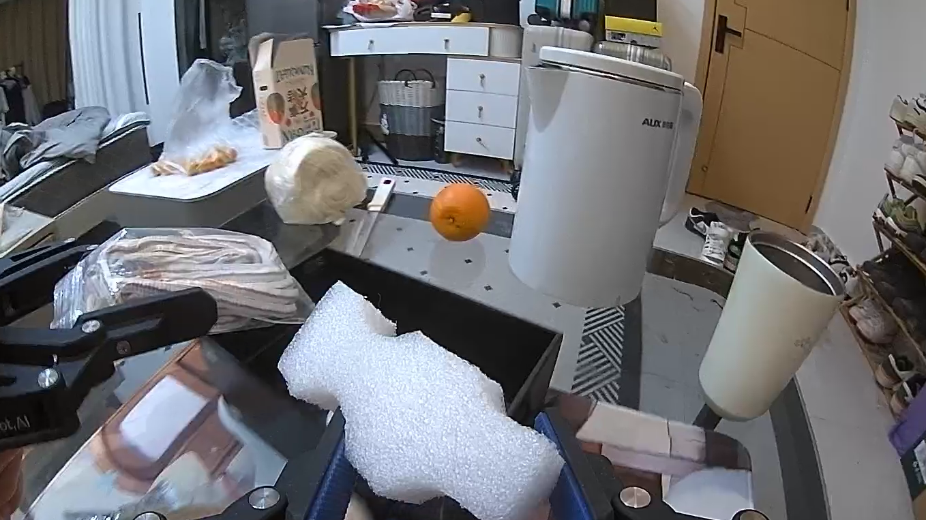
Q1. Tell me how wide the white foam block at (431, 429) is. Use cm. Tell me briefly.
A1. 4.0 centimeters or so.

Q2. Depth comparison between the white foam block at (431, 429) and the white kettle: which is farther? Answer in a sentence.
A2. The white kettle is more distant.

